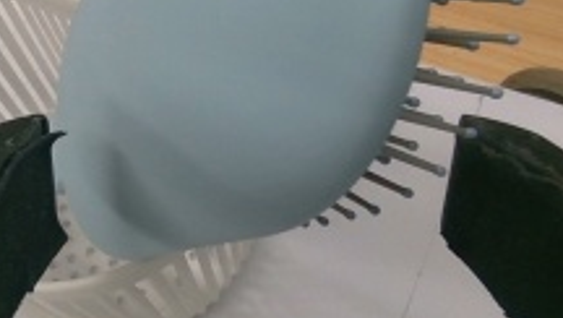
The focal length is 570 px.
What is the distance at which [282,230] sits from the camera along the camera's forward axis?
0.280 ft

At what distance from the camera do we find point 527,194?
0.09 metres

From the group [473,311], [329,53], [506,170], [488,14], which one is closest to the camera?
[329,53]

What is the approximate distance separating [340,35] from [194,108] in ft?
0.09

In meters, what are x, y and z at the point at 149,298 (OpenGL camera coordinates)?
(-0.042, -0.044, -0.177)

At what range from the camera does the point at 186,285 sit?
6.98 inches

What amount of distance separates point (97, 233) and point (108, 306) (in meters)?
0.04

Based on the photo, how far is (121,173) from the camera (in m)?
0.11

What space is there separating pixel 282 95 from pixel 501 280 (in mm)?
47

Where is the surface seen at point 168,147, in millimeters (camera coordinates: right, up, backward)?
(-19, 2, -93)

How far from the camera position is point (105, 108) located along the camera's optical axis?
9.7cm

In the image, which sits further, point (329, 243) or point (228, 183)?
point (329, 243)

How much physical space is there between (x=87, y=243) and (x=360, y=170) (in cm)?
18.4

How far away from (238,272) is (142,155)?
0.451ft

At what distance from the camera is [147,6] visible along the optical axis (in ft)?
0.31

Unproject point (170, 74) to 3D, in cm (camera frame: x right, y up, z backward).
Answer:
(-1.8, 1.4, -9.0)

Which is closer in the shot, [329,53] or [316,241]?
[329,53]

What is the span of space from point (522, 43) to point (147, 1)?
0.26 meters

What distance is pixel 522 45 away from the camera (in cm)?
30.9

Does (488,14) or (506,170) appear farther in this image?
(488,14)

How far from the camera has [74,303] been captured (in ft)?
0.47

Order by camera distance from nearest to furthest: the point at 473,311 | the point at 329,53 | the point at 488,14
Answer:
the point at 329,53
the point at 473,311
the point at 488,14

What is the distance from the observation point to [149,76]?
9.5 cm
